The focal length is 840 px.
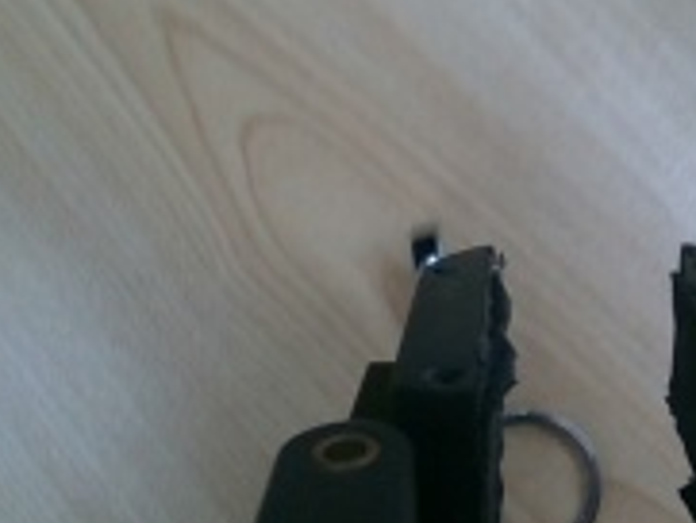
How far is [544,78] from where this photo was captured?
0.167 metres

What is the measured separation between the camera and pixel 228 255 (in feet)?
0.579

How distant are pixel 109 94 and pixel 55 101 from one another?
0.011 m

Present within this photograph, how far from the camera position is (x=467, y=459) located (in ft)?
0.239

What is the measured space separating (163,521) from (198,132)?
7.8 centimetres

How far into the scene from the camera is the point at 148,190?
18.2 centimetres

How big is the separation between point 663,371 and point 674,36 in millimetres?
69

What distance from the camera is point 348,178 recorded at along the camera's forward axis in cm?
17.3

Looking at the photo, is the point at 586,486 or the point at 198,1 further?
the point at 198,1

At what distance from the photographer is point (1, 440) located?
0.594ft

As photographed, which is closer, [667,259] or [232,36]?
[667,259]

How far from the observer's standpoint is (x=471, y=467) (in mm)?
73

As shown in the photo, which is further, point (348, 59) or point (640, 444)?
point (348, 59)

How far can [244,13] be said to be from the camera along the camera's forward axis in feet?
0.600

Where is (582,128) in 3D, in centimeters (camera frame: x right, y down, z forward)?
(4.7, -2.7, 16.4)

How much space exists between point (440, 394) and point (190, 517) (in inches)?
4.41

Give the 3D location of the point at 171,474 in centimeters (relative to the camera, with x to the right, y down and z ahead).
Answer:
(-3.3, 4.2, 17.3)
